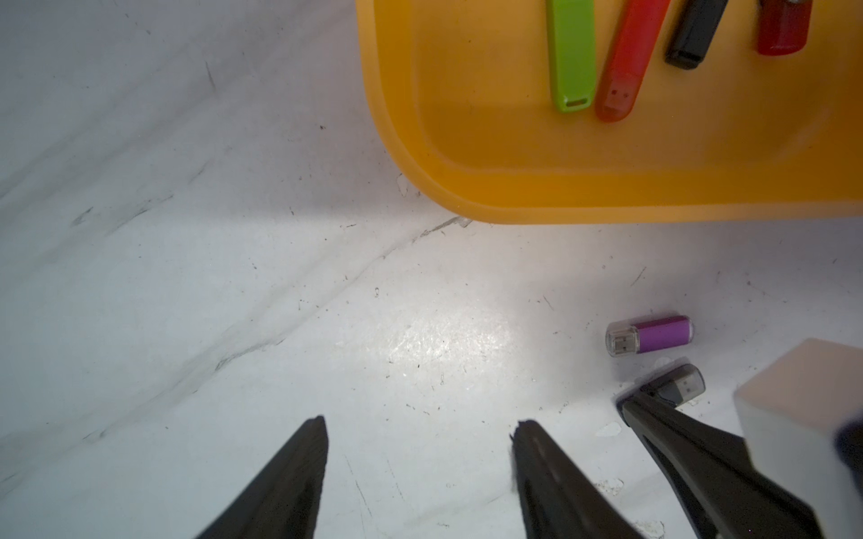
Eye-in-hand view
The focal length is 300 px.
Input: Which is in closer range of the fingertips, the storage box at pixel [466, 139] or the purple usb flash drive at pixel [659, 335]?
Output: The storage box is closer.
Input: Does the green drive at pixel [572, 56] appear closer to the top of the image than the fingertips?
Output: Yes.
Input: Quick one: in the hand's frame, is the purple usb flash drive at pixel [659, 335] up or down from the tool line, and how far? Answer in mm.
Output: The gripper's vertical error to the purple usb flash drive at pixel [659, 335], expressed in its own frame, is 31 mm down.
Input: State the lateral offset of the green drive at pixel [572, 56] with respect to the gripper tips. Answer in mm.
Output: 70 mm right or so.
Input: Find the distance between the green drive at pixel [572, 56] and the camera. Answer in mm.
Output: The camera is 144 mm from the green drive at pixel [572, 56].
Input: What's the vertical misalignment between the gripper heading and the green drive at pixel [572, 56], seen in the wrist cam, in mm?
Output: Approximately 106 mm up.
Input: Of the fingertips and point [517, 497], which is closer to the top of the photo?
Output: The fingertips are closer to the top edge than point [517, 497].
